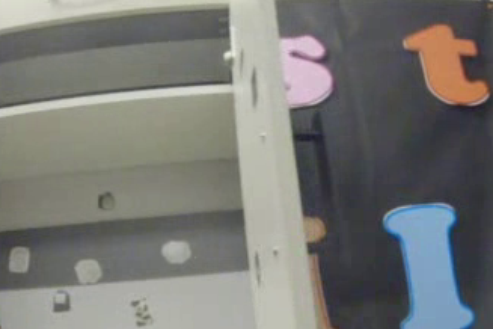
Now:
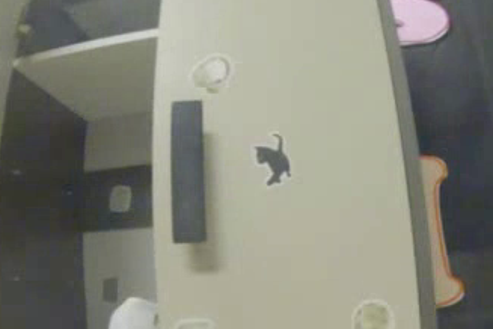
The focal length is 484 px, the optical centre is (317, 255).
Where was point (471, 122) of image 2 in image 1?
[350, 182]
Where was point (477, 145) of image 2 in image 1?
[355, 204]
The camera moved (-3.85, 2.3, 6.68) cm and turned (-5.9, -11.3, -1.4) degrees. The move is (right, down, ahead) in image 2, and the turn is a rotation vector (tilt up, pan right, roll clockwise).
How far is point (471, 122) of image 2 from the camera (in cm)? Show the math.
Match in image 1: (350, 182)
Lens distortion: too large to triangulate
Depth ~ 90.5 cm
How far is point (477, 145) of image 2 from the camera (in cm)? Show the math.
Match in image 1: (355, 204)
Lens distortion: too large to triangulate
Depth ~ 89.9 cm
